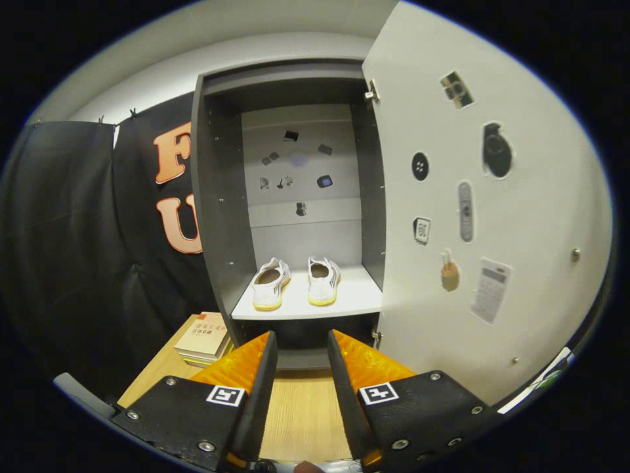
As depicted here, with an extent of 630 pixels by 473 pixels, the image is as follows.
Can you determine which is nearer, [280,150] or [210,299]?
[280,150]

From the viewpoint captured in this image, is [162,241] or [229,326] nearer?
[229,326]

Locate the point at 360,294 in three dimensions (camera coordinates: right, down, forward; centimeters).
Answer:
(10.8, 15.5, 48.0)

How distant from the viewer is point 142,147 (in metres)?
0.670

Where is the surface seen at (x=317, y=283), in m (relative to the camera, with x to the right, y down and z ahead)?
(0.006, 0.119, 0.466)

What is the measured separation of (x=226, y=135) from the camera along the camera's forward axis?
447mm

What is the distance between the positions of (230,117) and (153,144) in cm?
55.1

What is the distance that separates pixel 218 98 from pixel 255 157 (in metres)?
0.258

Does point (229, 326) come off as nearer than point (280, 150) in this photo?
Yes

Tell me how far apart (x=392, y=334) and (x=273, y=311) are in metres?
0.252

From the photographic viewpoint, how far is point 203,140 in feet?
1.085

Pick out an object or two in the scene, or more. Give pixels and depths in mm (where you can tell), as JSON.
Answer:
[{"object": "shoe cabinet", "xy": [218, 196], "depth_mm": 415}, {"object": "cabinet door", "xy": [487, 230]}, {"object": "wooden counter", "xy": [297, 414]}]

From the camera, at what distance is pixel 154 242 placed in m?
0.762

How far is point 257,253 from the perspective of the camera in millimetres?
667

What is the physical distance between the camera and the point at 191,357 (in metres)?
0.487

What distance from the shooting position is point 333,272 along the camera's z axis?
0.514 m

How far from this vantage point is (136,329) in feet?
2.091

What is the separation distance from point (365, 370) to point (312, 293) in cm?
38.1
